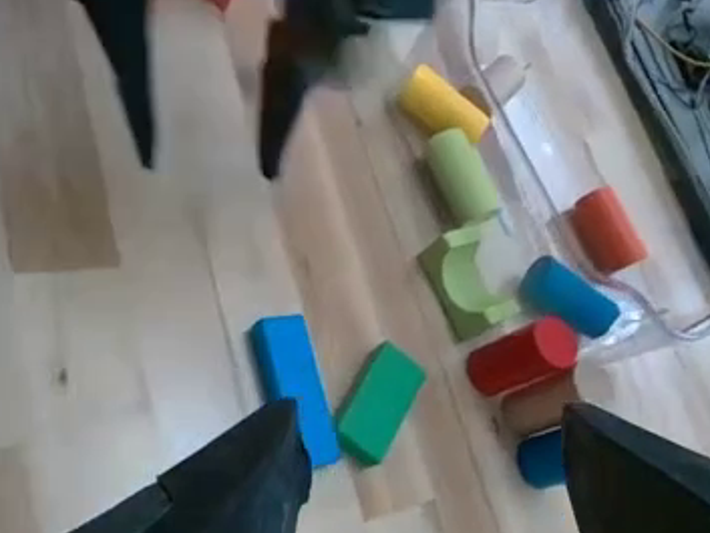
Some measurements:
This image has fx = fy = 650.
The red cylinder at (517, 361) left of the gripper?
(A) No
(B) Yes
A
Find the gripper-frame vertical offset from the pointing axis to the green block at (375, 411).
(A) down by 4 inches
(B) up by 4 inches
A
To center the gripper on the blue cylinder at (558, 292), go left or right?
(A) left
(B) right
B
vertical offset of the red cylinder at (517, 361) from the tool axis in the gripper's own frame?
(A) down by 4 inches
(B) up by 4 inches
A
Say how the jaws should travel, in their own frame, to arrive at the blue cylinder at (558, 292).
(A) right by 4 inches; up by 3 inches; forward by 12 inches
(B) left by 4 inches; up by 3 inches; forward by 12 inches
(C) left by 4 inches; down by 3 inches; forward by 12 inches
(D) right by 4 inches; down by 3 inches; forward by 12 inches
D
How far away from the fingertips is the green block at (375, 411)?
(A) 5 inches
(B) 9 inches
B
